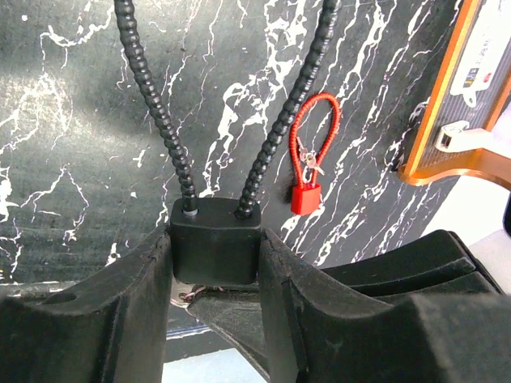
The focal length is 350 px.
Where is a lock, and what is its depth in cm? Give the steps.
Location: (306, 194)
Opposite edges: (304, 214), (307, 183)
Apparent size = √((307 − 304)² + (214 − 183)²) = 31 px
True size ≈ 3.6 cm
Distance from the camera = focal length × true size / apparent size = 350 × 3.6 / 31 = 40.6 cm
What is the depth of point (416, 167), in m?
0.482
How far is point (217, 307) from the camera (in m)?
0.154
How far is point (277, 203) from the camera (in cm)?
40.9
